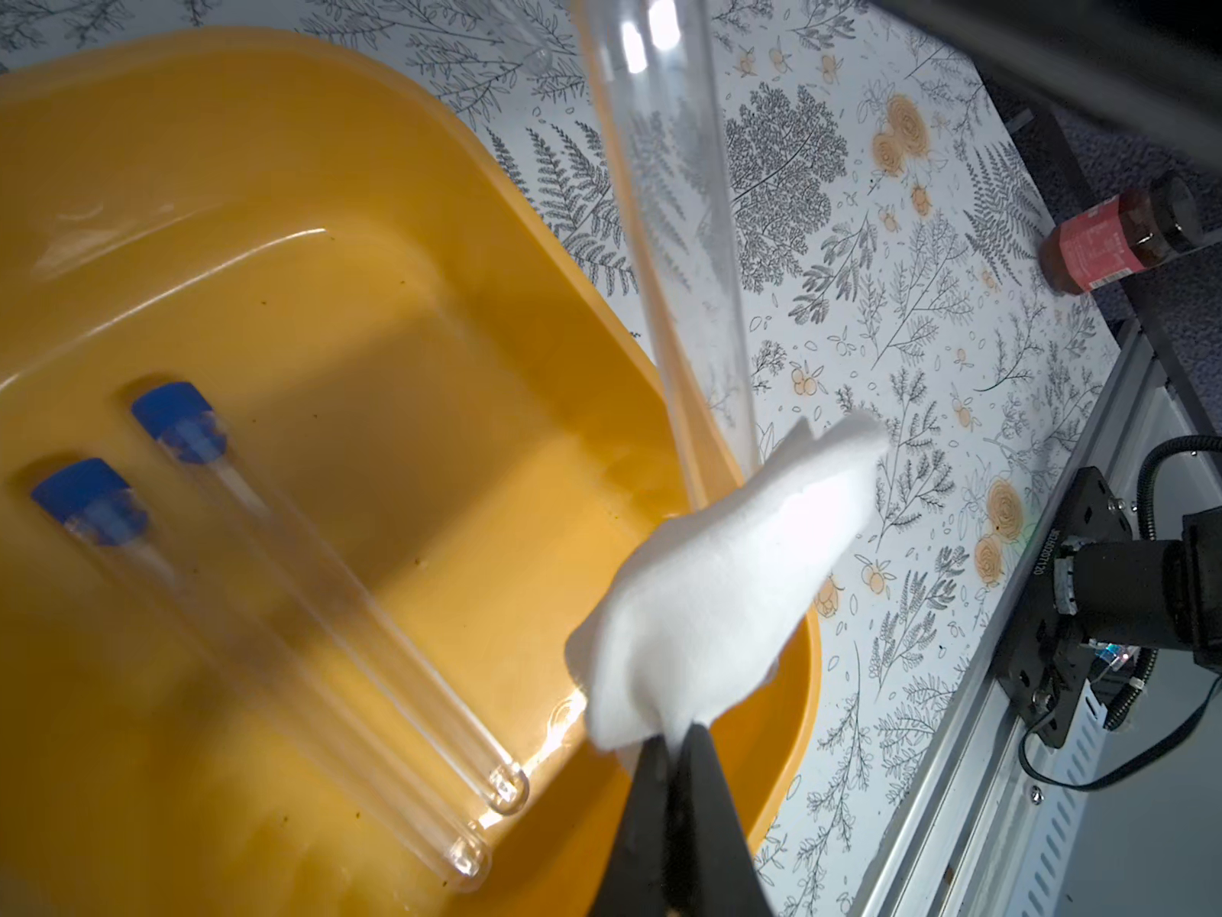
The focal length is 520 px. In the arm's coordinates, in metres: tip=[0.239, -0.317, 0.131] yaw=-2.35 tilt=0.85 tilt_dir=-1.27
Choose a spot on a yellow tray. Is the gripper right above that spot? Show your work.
Yellow tray: pixel (327, 159)
Spot straight below the gripper: (530, 676)
Error right in the picture ≈ -0.079 m
Error up in the picture ≈ 0.145 m
Picture right, in the arm's axes = (cos(yaw), sin(yaw)) = (cos(-2.35), sin(-2.35)) = (-0.703, -0.711)
Picture up, in the arm's axes = (-sin(yaw), cos(yaw)) = (0.711, -0.703)
Move = error right * picture right + error up * picture up = -0.079 * (-0.703, -0.711) + 0.145 * (0.711, -0.703) = (0.159, -0.046) m
Target = tip + move = (0.239, -0.317) + (0.159, -0.046) = (0.398, -0.363) m
Distance to move = sqrt(0.159^2 + (-0.046)^2) = 0.166 m
Lined up (within 0.02 m)? 0.166 >= 0.02, so no
